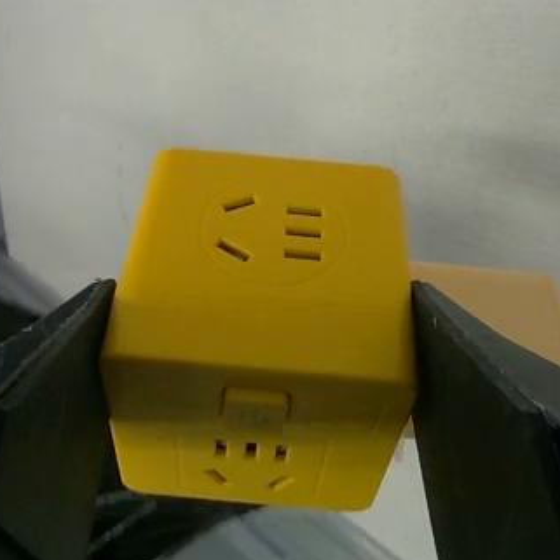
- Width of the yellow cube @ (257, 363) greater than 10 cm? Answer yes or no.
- No.
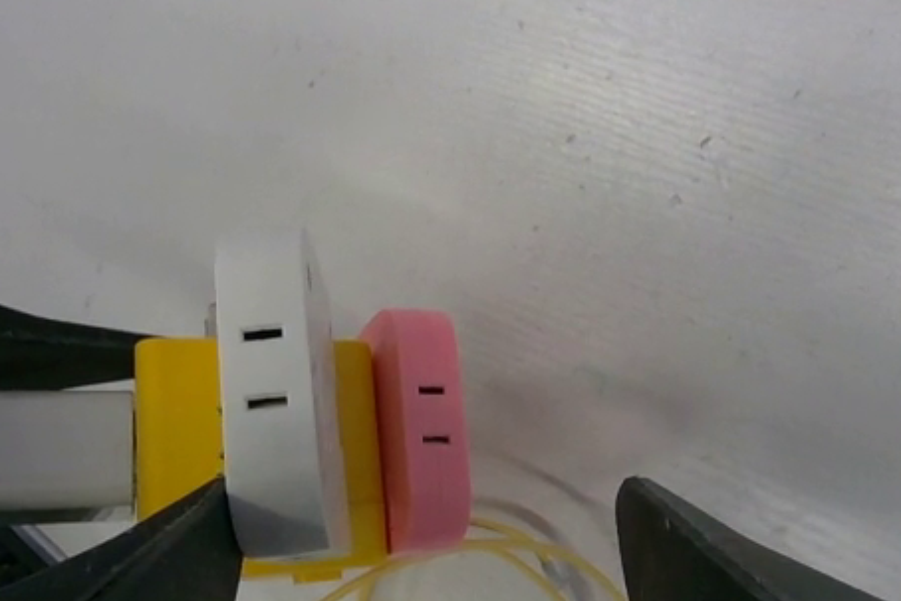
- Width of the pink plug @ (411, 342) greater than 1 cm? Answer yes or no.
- Yes.
